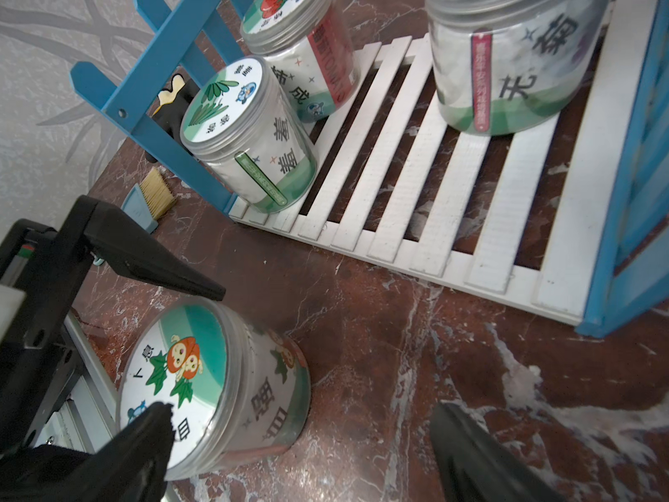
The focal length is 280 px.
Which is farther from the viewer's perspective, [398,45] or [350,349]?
[398,45]

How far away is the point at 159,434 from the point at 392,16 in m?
0.420

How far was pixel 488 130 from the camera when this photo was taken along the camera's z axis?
0.660 feet

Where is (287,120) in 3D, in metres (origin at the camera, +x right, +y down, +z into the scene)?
(-0.037, -0.093, 0.214)

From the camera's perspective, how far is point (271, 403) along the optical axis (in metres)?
0.149

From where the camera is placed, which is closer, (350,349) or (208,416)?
(208,416)

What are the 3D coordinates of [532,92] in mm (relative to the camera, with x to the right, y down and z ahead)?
(110, -83, 174)

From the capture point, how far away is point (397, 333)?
0.630ft

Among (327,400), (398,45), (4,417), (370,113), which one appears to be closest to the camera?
(4,417)

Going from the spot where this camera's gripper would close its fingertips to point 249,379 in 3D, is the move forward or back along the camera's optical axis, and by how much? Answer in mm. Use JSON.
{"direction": "forward", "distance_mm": 40}

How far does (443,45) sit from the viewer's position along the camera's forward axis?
0.568 feet

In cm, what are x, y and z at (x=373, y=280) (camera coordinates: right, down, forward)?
(2.7, 2.0, 21.4)

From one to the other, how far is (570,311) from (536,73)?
116 mm

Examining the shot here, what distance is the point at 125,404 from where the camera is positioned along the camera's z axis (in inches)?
5.35

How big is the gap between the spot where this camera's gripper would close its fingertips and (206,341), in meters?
0.068

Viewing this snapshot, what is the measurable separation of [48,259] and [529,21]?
24.7cm

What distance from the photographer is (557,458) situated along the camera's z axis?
144 mm

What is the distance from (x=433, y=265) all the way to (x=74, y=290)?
205 mm

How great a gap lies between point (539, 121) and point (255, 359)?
0.710ft

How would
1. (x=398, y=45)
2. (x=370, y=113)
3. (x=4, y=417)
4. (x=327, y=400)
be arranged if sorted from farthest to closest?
(x=398, y=45) > (x=370, y=113) > (x=327, y=400) > (x=4, y=417)

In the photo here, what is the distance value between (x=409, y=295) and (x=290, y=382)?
0.095m

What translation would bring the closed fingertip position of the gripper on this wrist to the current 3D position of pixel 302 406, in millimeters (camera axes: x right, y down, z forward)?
(-10, 44, 88)

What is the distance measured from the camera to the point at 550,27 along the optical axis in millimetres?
148

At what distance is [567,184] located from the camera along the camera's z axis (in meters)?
0.175

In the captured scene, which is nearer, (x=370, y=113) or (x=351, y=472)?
(x=351, y=472)

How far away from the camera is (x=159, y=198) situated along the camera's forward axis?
0.370 m

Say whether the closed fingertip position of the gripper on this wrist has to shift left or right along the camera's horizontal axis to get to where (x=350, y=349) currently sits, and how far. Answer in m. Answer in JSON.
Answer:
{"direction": "right", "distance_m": 0.021}
